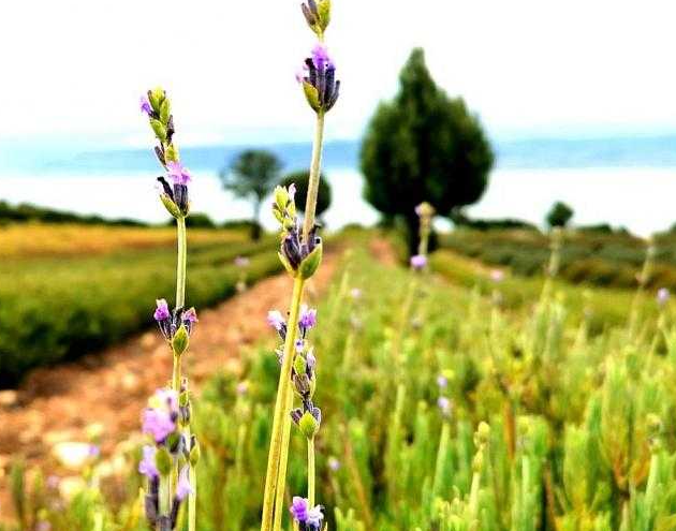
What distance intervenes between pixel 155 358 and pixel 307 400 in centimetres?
802

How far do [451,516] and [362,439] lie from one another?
1.08m

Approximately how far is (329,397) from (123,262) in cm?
1793

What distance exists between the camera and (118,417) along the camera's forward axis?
6.07 m

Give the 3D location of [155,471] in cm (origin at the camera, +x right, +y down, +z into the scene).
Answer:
(-16, 18, 63)

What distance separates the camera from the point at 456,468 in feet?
6.76

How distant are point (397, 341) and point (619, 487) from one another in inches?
35.8

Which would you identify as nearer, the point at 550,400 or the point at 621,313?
the point at 550,400

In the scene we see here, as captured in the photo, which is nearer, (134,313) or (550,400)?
(550,400)

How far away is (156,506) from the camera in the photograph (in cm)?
63

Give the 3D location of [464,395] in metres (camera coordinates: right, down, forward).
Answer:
(0.48, 0.50, 2.81)

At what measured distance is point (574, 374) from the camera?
9.18ft

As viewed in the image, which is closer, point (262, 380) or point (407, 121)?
point (262, 380)

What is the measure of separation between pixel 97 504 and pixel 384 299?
5.73m

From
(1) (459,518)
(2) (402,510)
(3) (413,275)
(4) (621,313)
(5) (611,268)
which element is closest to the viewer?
(1) (459,518)

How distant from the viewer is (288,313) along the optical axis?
892mm

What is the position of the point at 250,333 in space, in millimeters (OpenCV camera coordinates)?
(-1193, 917, 9730)

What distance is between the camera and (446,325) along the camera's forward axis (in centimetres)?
474

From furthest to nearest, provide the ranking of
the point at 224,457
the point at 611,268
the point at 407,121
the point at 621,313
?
the point at 407,121 > the point at 611,268 > the point at 621,313 > the point at 224,457

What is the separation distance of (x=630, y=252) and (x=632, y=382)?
22.0 m

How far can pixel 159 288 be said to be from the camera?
11.2 metres

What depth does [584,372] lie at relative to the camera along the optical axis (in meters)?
2.72

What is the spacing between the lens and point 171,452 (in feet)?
2.00
